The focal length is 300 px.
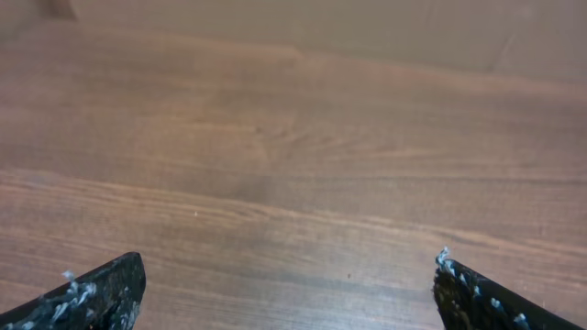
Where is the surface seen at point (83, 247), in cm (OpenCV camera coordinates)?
(-19.4, 7.6, 27.0)

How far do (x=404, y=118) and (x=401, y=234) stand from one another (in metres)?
0.204

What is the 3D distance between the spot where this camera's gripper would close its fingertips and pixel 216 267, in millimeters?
194

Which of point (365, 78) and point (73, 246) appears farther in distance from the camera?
point (365, 78)

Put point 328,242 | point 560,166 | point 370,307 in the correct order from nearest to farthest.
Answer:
point 370,307, point 328,242, point 560,166

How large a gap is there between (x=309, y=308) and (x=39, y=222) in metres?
0.269

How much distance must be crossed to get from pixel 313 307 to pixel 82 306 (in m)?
0.210

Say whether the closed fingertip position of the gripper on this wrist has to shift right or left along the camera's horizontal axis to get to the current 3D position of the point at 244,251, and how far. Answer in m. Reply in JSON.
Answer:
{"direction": "left", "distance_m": 0.046}

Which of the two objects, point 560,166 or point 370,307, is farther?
point 560,166

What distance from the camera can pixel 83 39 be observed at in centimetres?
54.5

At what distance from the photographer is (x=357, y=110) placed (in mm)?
446

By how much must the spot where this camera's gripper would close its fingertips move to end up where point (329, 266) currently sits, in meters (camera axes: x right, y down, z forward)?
(0.033, 0.059, 0.180)

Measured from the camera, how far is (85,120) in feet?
1.283

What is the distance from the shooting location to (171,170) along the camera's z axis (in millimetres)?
341

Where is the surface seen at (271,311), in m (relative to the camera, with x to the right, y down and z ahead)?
(-0.019, 0.120, 0.245)

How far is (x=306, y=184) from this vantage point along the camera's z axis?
1.115 ft

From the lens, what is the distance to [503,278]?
0.910 ft

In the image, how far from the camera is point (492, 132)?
433 mm

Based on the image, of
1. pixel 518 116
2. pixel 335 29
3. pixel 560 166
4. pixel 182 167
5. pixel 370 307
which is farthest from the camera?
pixel 335 29

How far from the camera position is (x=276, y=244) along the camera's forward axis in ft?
0.939

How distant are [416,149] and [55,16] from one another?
73.2cm

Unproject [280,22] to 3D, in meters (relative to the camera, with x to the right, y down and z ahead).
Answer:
(-0.026, -0.265, 0.551)

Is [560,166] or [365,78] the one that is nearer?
[560,166]

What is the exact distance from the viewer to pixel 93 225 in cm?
28.7

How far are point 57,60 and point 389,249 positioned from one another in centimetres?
58.7

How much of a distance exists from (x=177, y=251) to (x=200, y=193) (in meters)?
0.068

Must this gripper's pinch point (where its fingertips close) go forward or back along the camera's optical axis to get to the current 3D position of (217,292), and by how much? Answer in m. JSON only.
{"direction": "forward", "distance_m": 0.156}
